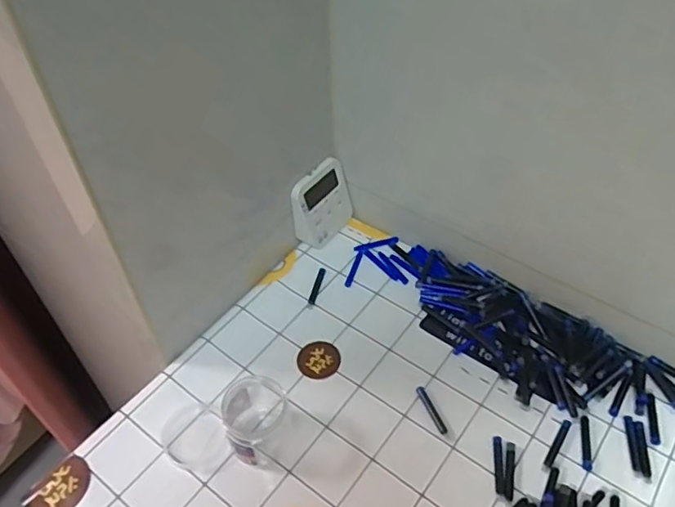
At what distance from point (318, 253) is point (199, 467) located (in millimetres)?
255

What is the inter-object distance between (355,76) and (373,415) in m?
0.323

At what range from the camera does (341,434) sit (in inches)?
19.38

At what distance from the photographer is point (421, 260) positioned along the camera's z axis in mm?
621

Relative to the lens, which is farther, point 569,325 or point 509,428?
point 569,325

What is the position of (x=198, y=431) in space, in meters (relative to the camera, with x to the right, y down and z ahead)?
(-0.118, 0.151, 0.492)

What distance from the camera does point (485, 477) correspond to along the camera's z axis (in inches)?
18.25

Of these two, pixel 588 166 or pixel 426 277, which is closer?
pixel 588 166

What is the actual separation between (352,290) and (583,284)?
0.729ft

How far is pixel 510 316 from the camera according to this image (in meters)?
0.559

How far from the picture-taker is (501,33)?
480 mm

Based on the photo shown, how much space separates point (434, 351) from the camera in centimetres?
54.8

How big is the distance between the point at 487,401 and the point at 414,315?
0.364ft

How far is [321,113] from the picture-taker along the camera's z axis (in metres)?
0.596

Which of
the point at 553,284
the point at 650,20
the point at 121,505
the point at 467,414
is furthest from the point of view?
the point at 553,284

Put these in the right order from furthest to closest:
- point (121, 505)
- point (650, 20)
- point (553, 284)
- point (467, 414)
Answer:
point (553, 284)
point (467, 414)
point (121, 505)
point (650, 20)

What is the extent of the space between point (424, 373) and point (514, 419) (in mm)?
86

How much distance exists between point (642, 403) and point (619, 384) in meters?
0.023

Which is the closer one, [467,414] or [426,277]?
[467,414]

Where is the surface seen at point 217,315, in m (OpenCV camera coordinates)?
(-0.120, 0.062, 0.578)

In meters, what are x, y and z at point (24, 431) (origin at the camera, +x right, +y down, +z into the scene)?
(-0.554, 0.315, 1.026)

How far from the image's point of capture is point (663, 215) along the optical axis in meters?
0.463

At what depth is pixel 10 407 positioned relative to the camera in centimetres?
95.8
